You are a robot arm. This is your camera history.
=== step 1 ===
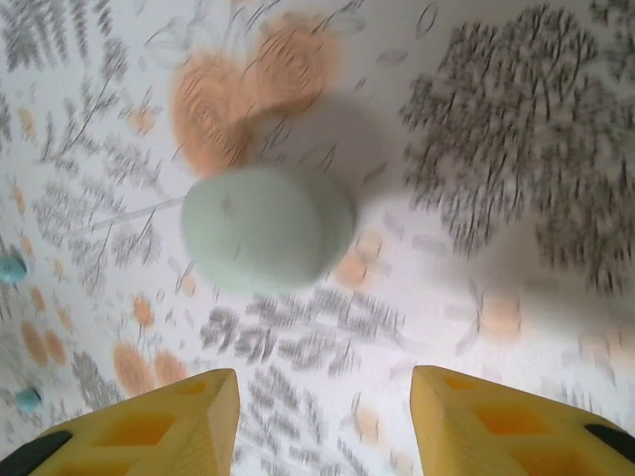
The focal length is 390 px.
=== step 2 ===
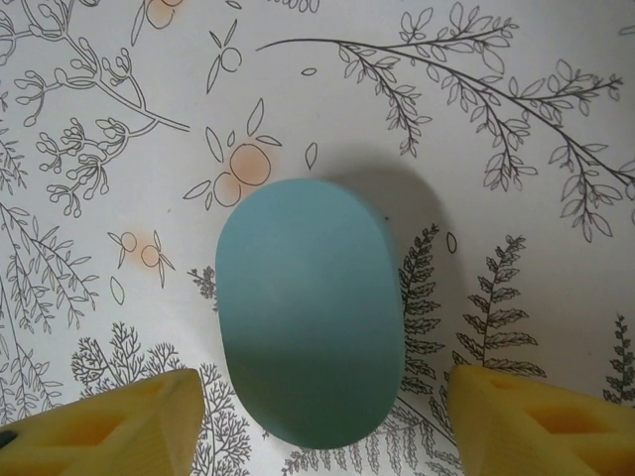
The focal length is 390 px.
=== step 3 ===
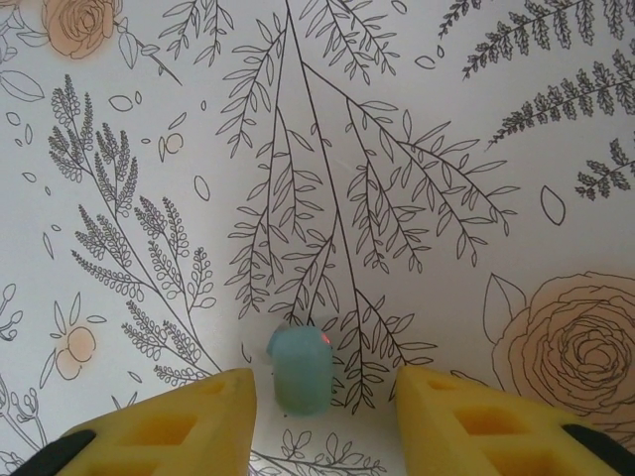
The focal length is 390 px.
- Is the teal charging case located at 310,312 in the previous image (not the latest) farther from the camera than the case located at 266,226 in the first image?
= no
